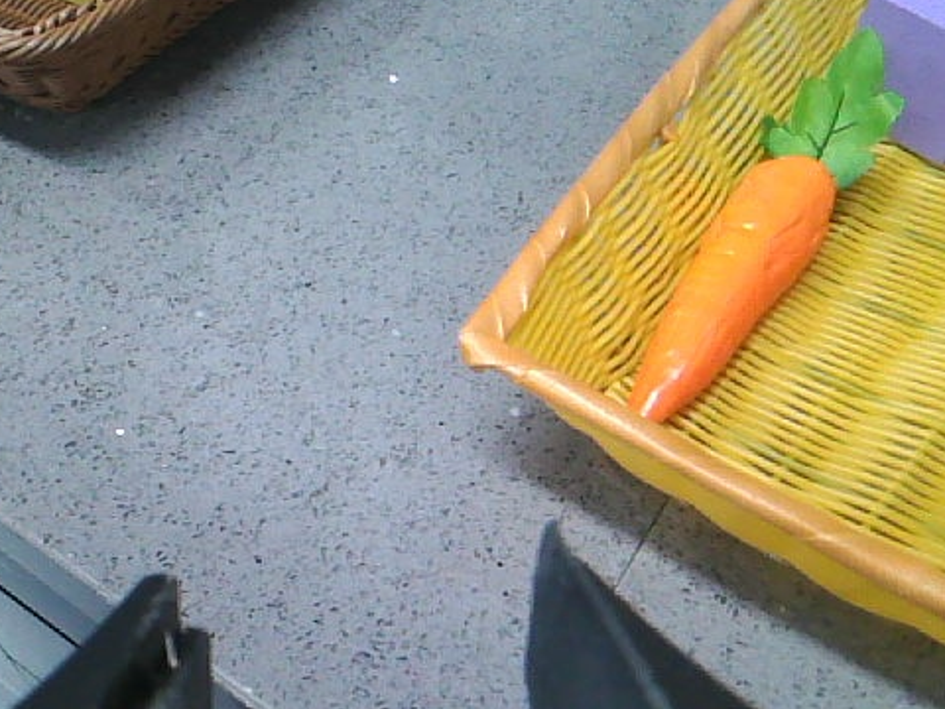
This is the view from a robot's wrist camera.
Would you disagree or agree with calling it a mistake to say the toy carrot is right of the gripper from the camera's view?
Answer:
disagree
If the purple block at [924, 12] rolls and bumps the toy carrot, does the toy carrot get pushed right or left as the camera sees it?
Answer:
left
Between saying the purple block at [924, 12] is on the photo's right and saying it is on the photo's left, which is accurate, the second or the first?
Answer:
the first
